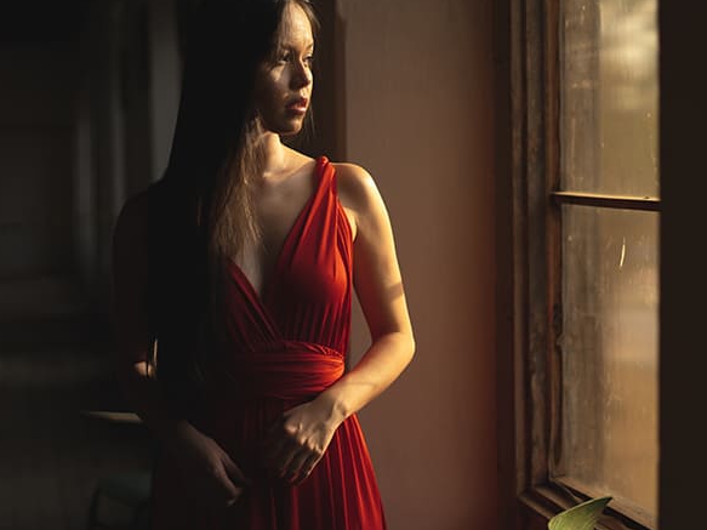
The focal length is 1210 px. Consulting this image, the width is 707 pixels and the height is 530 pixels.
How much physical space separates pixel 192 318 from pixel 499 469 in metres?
1.21

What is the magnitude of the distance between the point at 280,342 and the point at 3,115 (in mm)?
16083

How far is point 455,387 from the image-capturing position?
2.71 m

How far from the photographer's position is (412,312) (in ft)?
8.78

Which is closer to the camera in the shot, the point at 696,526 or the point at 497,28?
the point at 696,526

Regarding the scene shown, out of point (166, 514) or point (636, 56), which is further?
point (636, 56)

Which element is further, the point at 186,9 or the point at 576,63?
the point at 186,9

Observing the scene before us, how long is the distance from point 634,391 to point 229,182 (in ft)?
3.00

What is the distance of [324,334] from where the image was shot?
1.73m

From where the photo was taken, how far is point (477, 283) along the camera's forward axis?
269 cm

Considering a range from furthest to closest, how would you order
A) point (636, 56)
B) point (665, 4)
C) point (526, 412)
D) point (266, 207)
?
point (526, 412)
point (636, 56)
point (266, 207)
point (665, 4)

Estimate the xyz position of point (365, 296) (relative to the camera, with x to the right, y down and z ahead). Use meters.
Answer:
(0.02, 0.05, 1.81)

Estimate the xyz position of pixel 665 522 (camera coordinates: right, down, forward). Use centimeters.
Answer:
(27, 23, 105)

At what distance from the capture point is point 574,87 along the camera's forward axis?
245cm

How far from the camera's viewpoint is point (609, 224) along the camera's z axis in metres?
2.28

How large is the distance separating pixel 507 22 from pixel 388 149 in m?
0.37

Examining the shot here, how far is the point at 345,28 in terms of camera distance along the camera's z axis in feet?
8.59

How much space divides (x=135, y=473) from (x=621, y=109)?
2.07 meters

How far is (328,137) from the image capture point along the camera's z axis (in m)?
2.76

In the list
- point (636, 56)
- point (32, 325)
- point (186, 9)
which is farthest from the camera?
point (32, 325)

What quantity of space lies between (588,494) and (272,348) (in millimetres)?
996

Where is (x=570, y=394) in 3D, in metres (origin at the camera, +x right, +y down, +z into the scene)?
(0.45, 0.27, 2.51)

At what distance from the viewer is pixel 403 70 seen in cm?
265
